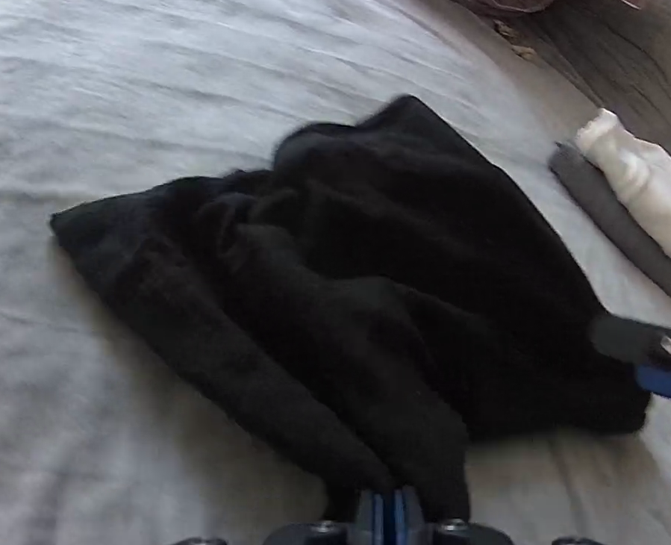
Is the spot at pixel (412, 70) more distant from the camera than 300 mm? yes
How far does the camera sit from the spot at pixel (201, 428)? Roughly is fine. 177 mm
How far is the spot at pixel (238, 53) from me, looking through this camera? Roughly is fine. 388 mm
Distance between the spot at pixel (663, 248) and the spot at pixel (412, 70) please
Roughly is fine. 310 mm
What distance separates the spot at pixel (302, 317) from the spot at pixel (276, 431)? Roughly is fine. 40 mm
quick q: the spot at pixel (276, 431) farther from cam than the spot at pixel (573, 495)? no
